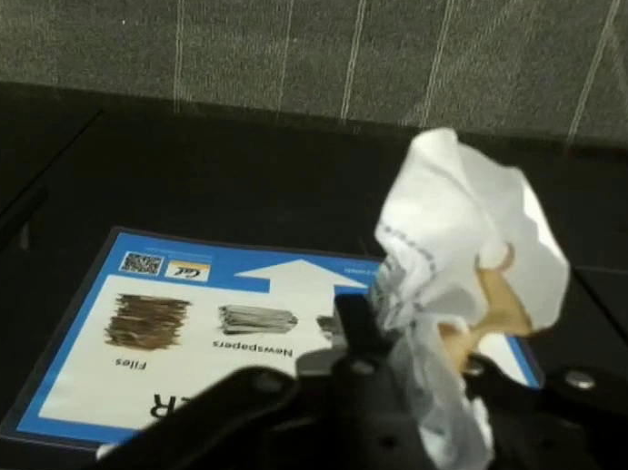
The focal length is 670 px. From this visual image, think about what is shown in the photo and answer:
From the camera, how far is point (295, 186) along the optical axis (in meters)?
0.657

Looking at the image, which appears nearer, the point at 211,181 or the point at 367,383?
the point at 367,383

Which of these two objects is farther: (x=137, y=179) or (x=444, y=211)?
(x=137, y=179)

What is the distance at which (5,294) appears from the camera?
1.356ft

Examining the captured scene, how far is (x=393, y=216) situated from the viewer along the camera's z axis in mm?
148

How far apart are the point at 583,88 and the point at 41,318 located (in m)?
0.759

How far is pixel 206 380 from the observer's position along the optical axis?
0.368 m

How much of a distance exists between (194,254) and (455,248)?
0.375 meters

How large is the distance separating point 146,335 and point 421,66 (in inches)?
24.00

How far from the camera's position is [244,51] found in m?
0.868

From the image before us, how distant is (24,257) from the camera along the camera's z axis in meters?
0.459

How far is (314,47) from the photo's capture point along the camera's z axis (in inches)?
34.19

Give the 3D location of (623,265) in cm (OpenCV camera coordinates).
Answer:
(26.1, 2.6, 59.4)

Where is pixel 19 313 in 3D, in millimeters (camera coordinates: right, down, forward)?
(-183, 49, 398)

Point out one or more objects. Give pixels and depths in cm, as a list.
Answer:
- tan stain (503, 304): 14.1 cm

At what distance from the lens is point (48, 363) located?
1.181 feet

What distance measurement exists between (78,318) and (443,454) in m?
0.332

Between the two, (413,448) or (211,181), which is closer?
(413,448)
